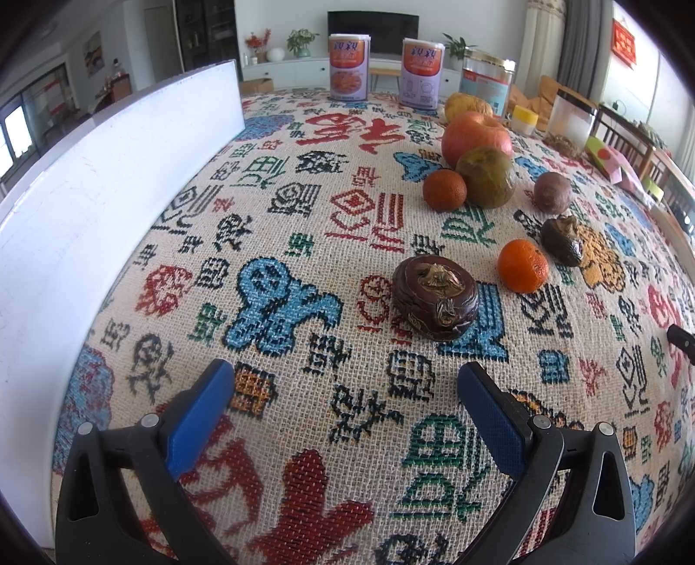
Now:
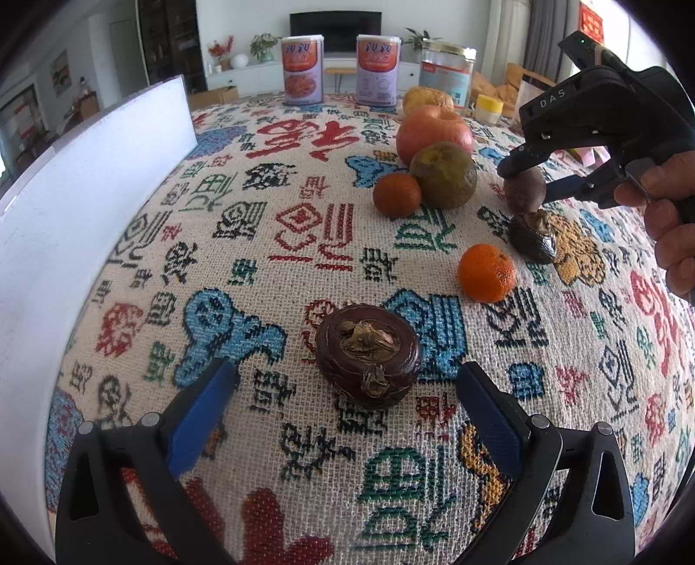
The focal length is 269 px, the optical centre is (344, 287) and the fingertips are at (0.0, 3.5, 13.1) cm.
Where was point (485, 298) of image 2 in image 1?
[521, 288]
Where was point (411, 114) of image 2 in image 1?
[455, 118]
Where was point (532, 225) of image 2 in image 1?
[563, 229]
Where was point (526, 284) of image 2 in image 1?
[555, 281]
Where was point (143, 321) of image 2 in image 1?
[192, 284]
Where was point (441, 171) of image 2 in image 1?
[485, 172]
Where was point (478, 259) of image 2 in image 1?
[517, 251]
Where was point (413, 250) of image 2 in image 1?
[457, 241]
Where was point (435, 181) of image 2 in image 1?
[480, 180]
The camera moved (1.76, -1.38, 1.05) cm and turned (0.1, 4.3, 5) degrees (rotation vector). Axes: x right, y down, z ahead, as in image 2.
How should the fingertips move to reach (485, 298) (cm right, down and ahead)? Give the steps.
Same point in image 1: (521, 288)
Lens distortion: too large to triangulate
Depth by eye ≈ 12.7 cm
Right of the camera ≈ 7.4 cm
Down from the camera ≈ 0.6 cm
From the fingertips = (right, down, depth) − fingertips = (7.4, 0.6, 12.7) − (0.0, 3.5, 13.1) = (7.4, -2.9, -0.4) cm
Between the fingers? no
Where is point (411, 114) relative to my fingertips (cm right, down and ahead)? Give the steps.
Same point in image 1: (455, 118)
Lens distortion: too large to triangulate
Depth by eye ≈ 19.0 cm
Right of the camera ≈ 5.7 cm
Down from the camera ≈ -14.9 cm
From the fingertips = (right, down, depth) − fingertips = (5.7, -14.9, 19.0) − (0.0, 3.5, 13.1) = (5.7, -18.4, 5.9) cm
Between the fingers? no
